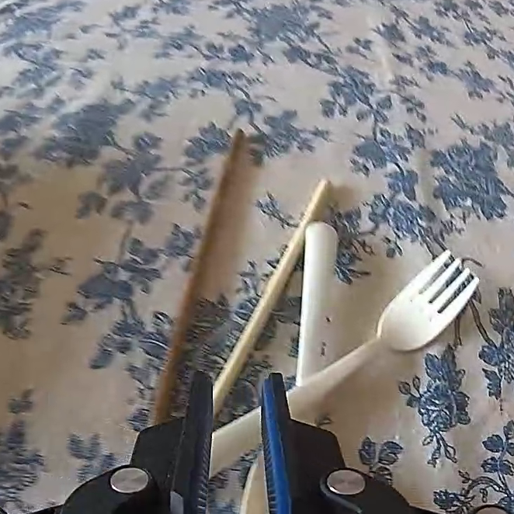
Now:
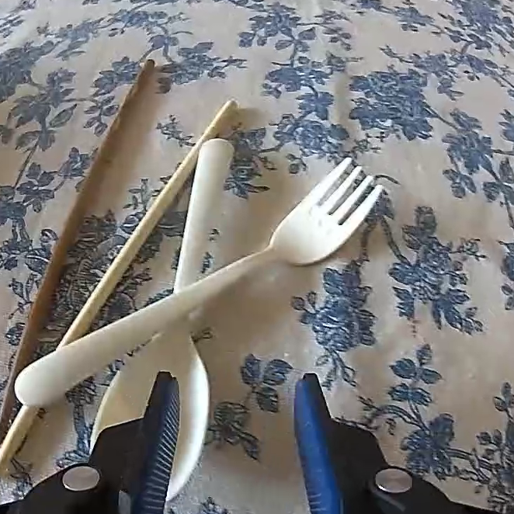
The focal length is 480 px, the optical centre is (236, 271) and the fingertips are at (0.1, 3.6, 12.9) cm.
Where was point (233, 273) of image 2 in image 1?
[351, 363]
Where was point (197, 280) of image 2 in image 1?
[319, 370]
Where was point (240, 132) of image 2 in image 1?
[337, 213]
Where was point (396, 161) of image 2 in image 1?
[478, 243]
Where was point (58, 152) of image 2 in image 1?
[158, 227]
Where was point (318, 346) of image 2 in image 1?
[424, 427]
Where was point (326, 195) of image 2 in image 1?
[427, 284]
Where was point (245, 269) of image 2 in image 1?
[360, 358]
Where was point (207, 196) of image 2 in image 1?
[319, 284]
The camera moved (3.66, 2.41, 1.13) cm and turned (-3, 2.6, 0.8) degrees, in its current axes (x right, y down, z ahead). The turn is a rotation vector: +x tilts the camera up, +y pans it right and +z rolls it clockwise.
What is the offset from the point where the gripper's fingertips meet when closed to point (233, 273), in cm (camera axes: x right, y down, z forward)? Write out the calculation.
Same point in image 1: (351, 363)
Lens distortion: small
With the camera's turn undone = (351, 363) rotated by (3, -2.6, -0.8) degrees = (328, 335)
Disparity in x = 328 - 233 = 95 px
Pixels from centre = 328 - 236 = 92 px
Depth = (focal length * move right - pixels from centre * move ahead) / disparity = (480 * 3.66 - 92 * 1.13) / 95 = (1756.8 - 103.96) / 95 = 1652.84 / 95 = 17.4 cm
Right of the camera = (x - centre x) * depth / focal length = (233 - 236) * 17.4 / 480 = -0.1 cm
Down from the camera = (y - centre y) * depth / focal length = (273 - 271) * 17.4 / 480 = 0.1 cm
From the fingertips = (right, down, depth) - fingertips = (-0.1, 0.1, 17.4) - (0.1, 3.6, 12.9) = (-0.2, -3.5, 4.5) cm
Would the fingertips close on that exact spot? no
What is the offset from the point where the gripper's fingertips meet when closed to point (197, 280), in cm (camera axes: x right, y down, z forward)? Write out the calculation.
Same point in image 1: (319, 370)
Lens distortion: small
With the camera's turn undone = (319, 370) rotated by (3, -2.6, -0.8) degrees = (297, 342)
Disparity in x = 297 - 197 = 100 px
Pixels from centre = 297 - 236 = 61 px
Depth = (focal length * move right - pixels from centre * move ahead) / disparity = (480 * 3.66 - 61 * 1.13) / 100 = (1756.8 - 68.93) / 100 = 1687.87 / 100 = 16.9 cm
Right of the camera = (x - centre x) * depth / focal length = (197 - 236) * 16.9 / 480 = -1.4 cm
Down from the camera = (y - centre y) * depth / focal length = (280 - 271) * 16.9 / 480 = 0.3 cm
From the fingertips = (right, down, depth) - fingertips = (-1.4, 0.3, 16.9) - (0.1, 3.6, 12.9) = (-1.5, -3.3, 4.0) cm
Would the fingertips close on that exact spot? no
